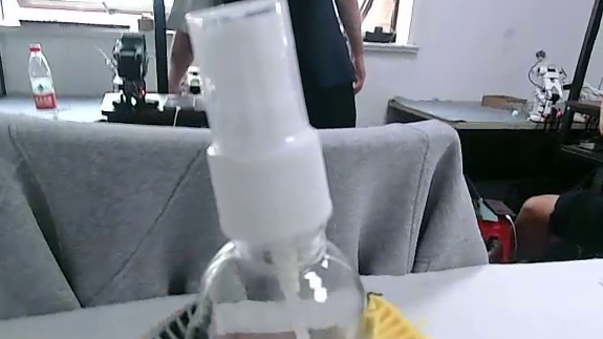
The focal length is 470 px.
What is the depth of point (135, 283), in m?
0.479
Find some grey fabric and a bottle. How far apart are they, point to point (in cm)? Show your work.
Grey fabric: pixel (80, 215), depth ≈ 45.1 cm
Bottle: pixel (38, 68), depth ≈ 121.8 cm
Difference across the image ≈ 55.0 cm
Depth difference = 121.8 − 45.1 = 76.7 cm
Straight-line distance = √(difference across the image² + depth difference²) = √(55.0² + 76.7²) = 94.4 cm
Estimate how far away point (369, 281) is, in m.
0.554
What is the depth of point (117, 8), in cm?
174.7
